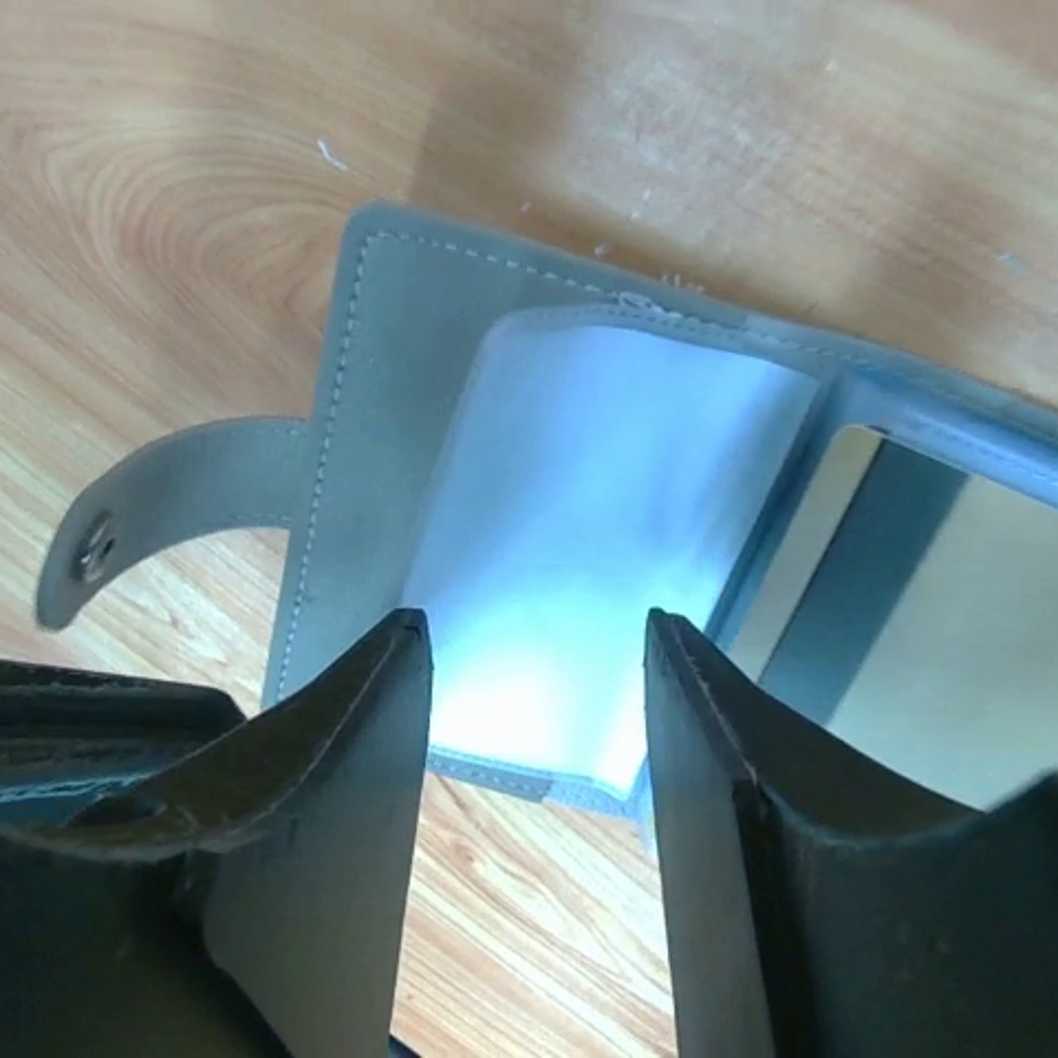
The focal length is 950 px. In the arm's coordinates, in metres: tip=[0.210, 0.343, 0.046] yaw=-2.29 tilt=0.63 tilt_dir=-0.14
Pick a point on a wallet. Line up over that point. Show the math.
Wallet: at (600, 450)
Spot straight below the gripper: (524, 609)
Error right in the image ≈ 0.013 m
Error up in the image ≈ 0.029 m
Image right, in the arm's axes = (cos(yaw), sin(yaw)) = (cos(-2.29), sin(-2.29)) = (-0.659, -0.752)
Image up, in the arm's axes = (-sin(yaw), cos(yaw)) = (0.752, -0.659)
Move = error right · image right + error up · image up = 0.013 · (-0.659, -0.752) + 0.029 · (0.752, -0.659) = (0.013, -0.029) m
Target = tip + move = (0.210, 0.343) + (0.013, -0.029) = (0.223, 0.314) m
Distance to move = √(0.013² + (-0.029)²) = 0.032 m
Already lined up (within 0.02 m)? 0.032 ≥ 0.02, so no
